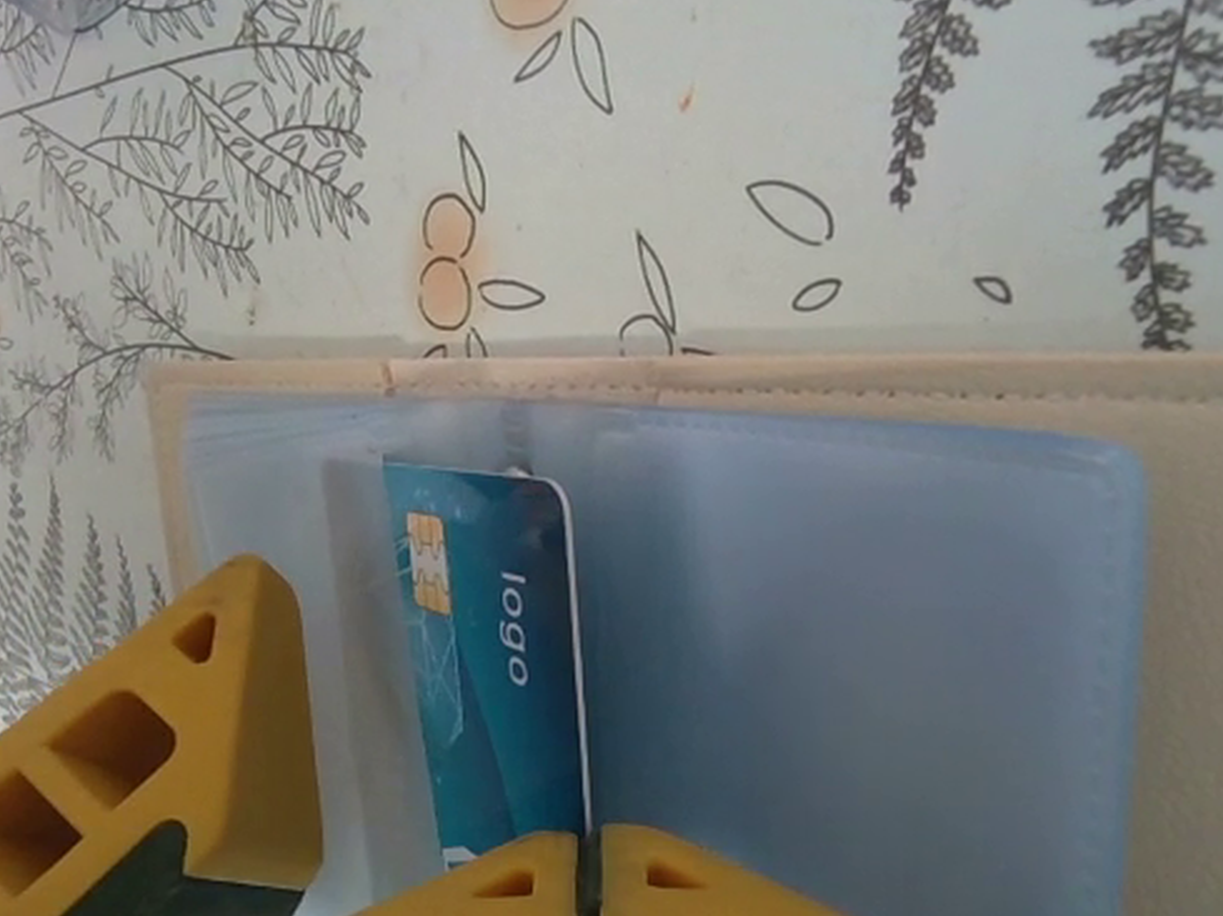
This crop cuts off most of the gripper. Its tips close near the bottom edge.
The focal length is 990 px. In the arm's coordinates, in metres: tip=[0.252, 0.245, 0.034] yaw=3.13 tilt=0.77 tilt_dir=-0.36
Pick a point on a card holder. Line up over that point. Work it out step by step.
Card holder: at (859, 651)
Where the gripper would land: (701, 813)
Offset right in the picture ≈ 0.018 m
Offset up in the picture ≈ 0.022 m
Picture right, in the arm's axes = (cos(yaw), sin(yaw)) = (cos(3.13), sin(3.13)) = (-1.000, 0.012)
Picture up, in the arm's axes = (-sin(yaw), cos(yaw)) = (-0.012, -1.000)
Move = offset right * picture right + offset up * picture up = 0.018 * (-1.000, 0.012) + 0.022 * (-0.012, -1.000) = (-0.018, -0.022) m
Goal = tip + move = (0.252, 0.245) + (-0.018, -0.022) = (0.234, 0.223) m
Length of the move = sqrt((-0.018)^2 + (-0.022)^2) = 0.028 m
Lined up before moving (within 0.02 m)? 0.028 >= 0.02, so no
